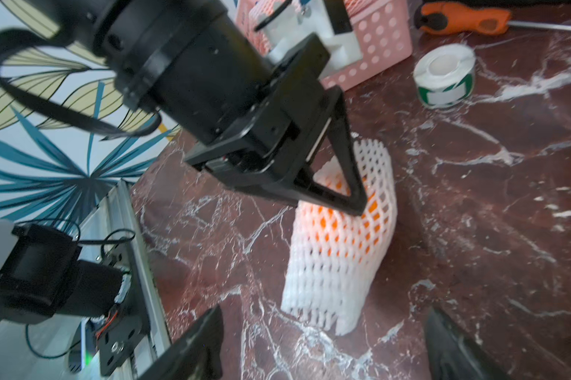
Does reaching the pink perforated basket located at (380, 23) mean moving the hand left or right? That's right.
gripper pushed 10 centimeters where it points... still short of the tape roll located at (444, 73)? Yes.
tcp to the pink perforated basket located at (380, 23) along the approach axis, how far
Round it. 0.25 meters.
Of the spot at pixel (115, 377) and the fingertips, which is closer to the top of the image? The fingertips are nearer the top of the image than the spot at pixel (115, 377).
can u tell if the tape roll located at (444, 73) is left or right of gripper Right, I think.
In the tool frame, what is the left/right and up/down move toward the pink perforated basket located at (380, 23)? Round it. It's 0.06 meters right and 0.11 meters up.
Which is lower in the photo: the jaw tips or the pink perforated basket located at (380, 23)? The jaw tips are lower in the photo.
